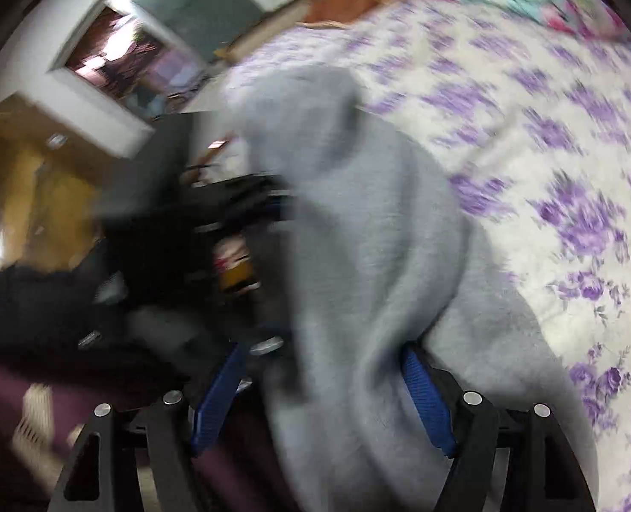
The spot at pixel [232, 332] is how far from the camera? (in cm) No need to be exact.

14 cm

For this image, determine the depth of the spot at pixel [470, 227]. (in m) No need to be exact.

0.14 m

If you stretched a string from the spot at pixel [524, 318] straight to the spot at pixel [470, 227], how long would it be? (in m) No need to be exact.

0.06 m

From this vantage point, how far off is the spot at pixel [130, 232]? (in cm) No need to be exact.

8 cm

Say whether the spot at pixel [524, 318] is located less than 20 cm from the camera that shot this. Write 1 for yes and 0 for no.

1

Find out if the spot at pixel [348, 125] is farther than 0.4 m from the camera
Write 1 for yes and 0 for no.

0

